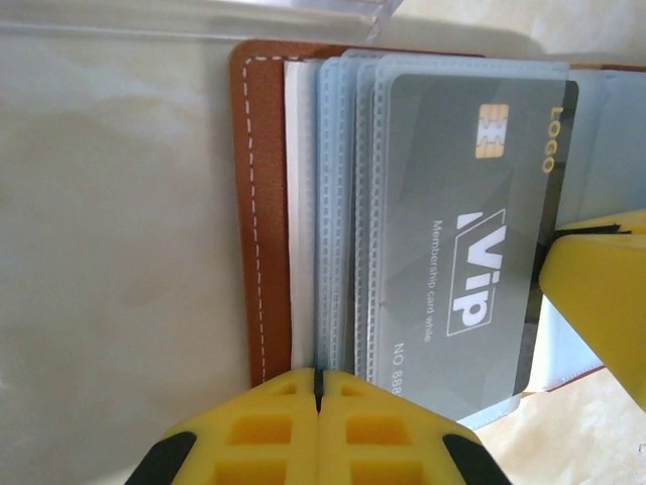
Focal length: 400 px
Prompt: In the actual world, the point at 131,338 is how far from the point at 612,189? In inches, please.
Response: 5.2 inches

Prompt: In the actual world, the point at 343,208 is how far from the point at 455,341? In inches, please.
Response: 1.8 inches

Prompt: In the actual world, the point at 206,203 is how far from the point at 129,30? In inches, please.
Response: 1.3 inches

Prompt: Looking at this photo, is the point at 605,16 farther from the camera than the point at 131,338?
Response: yes

Prompt: How big is the depth gap between the point at 455,341 and the point at 129,30? In inches, please.
Response: 1.2 inches

